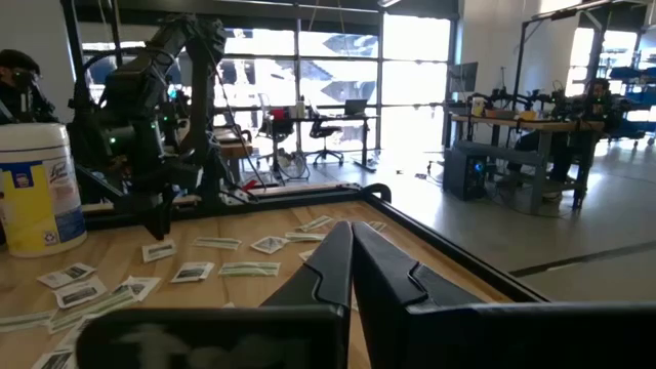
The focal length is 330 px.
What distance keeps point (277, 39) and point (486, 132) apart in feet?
10.041

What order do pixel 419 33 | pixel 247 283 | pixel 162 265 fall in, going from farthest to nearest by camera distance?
pixel 419 33, pixel 162 265, pixel 247 283

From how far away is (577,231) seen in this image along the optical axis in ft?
8.946

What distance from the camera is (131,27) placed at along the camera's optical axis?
427.3 centimetres

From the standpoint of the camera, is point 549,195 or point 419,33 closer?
point 549,195

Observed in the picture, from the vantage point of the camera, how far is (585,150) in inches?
125.31

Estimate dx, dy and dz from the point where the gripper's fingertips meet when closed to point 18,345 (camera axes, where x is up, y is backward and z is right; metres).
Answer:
(-0.156, -0.244, -0.337)

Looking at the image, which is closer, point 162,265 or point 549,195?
point 162,265

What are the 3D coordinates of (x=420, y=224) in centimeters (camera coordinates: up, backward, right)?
(-8.3, -64.0, 18.0)

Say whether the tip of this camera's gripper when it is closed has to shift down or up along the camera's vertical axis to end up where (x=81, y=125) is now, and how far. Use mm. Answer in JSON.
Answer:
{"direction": "up", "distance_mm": 94}

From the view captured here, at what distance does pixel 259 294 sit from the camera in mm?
443

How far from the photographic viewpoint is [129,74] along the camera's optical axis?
0.503 meters

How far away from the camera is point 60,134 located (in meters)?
0.553

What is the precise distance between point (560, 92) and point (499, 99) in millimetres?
556

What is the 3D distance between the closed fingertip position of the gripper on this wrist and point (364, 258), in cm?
2.2

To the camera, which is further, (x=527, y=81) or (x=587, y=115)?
(x=527, y=81)

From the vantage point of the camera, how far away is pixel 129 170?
52.1 centimetres

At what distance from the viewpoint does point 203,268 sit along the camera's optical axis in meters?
0.512

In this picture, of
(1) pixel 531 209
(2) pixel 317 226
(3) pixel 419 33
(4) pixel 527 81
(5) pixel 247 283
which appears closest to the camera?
(5) pixel 247 283

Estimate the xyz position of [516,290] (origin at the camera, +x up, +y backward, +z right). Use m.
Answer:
(-0.140, -0.427, 0.244)

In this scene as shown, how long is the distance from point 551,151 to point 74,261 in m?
3.719

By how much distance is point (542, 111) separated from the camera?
10.984 ft

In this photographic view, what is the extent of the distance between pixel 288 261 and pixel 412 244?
221 millimetres

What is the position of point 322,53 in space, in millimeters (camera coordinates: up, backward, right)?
(1847, -4826, -62)

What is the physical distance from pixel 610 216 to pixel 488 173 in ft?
3.587

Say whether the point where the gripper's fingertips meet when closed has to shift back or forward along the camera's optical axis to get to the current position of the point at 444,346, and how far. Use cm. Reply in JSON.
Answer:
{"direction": "back", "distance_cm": 6.3}

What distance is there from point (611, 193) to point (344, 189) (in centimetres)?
411.9
